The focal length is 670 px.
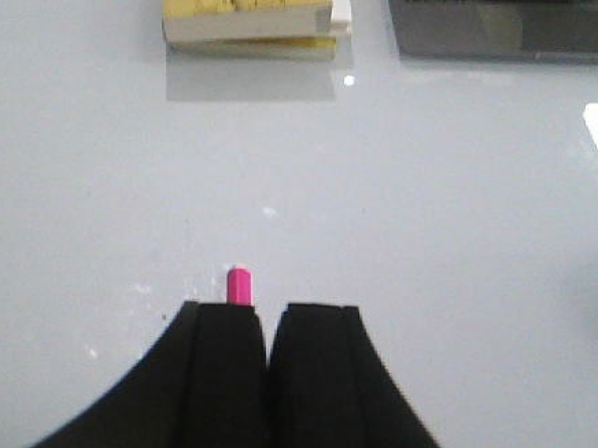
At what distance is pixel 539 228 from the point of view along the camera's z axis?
49.6 cm

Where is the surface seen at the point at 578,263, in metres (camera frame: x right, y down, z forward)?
(0.192, 0.027, 0.477)

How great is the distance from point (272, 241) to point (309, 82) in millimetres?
186

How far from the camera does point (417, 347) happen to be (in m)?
0.426

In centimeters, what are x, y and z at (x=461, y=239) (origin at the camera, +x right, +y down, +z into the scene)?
(11.5, 1.1, 48.5)

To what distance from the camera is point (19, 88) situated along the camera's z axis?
0.572 m

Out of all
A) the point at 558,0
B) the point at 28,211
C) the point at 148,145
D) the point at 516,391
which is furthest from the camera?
the point at 558,0

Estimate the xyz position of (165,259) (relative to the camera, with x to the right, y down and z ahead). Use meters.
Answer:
(-0.092, 0.024, 0.458)

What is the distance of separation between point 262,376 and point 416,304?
1.182 feet

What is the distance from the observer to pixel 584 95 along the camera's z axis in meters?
0.598

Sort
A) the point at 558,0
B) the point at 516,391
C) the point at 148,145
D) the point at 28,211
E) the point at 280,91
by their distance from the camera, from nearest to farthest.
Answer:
the point at 516,391 < the point at 28,211 < the point at 148,145 < the point at 280,91 < the point at 558,0

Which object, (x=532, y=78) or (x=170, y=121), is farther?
(x=532, y=78)

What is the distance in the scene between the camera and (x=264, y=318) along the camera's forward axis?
43.3cm

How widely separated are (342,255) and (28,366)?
213 millimetres

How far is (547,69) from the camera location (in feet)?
2.035

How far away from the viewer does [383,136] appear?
21.74 inches

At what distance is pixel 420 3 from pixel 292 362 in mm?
630

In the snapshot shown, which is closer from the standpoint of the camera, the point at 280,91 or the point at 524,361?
the point at 524,361

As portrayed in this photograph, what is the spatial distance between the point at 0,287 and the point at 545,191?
0.397m

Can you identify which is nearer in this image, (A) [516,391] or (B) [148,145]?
(A) [516,391]

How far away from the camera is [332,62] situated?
0.615 m

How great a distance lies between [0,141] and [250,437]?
20.09 inches

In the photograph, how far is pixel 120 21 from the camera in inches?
25.39
